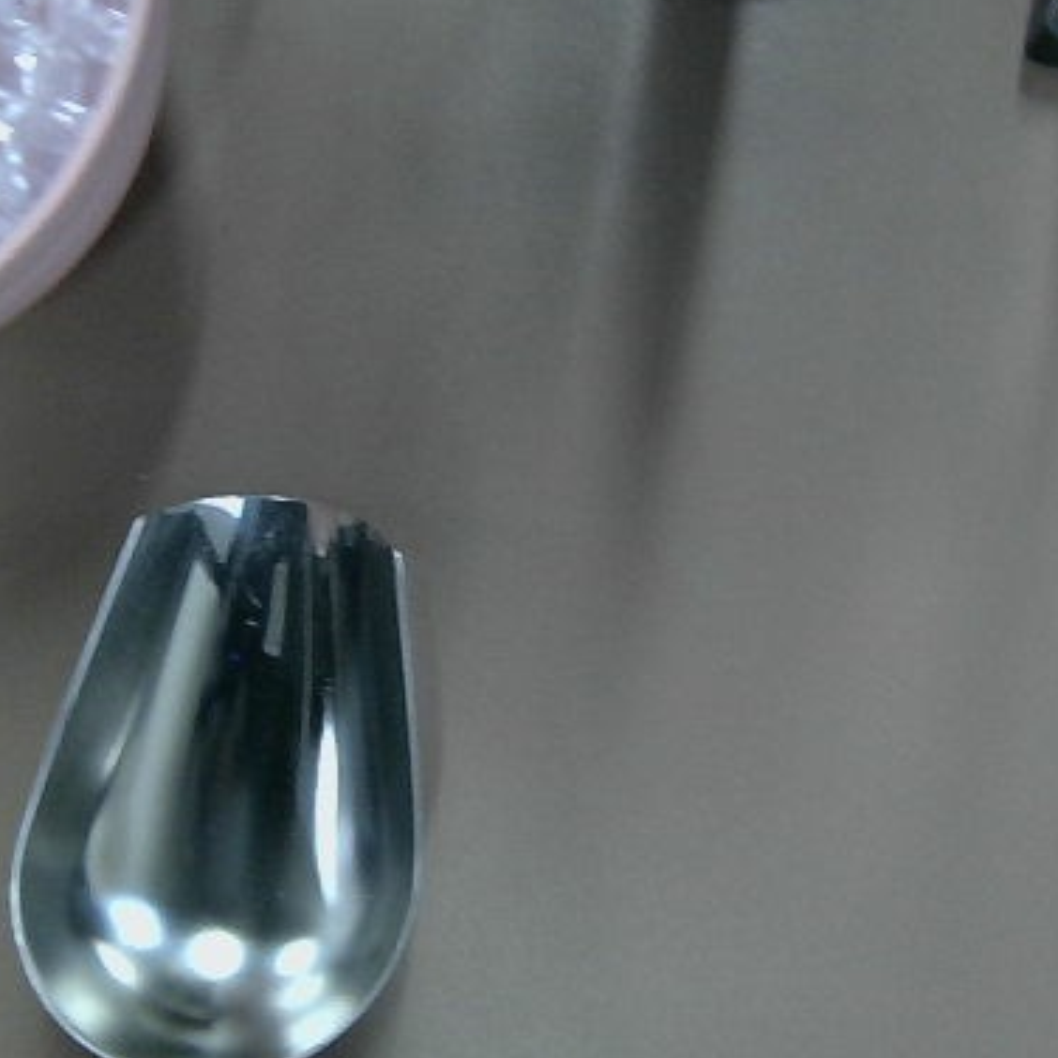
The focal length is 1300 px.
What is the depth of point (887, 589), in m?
0.37
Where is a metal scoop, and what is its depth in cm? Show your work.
Location: (226, 811)
Opposite edges: (27, 810), (403, 946)
Size in pixels = sqrt((403 - 27)**2 + (946 - 810)**2) = 400 px
Real size ~ 9.9 cm
Depth = focal length * real size / size in pixels = 1300 * 9.9 / 400 = 32.2 cm
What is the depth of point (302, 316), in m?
0.36
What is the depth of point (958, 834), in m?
0.37
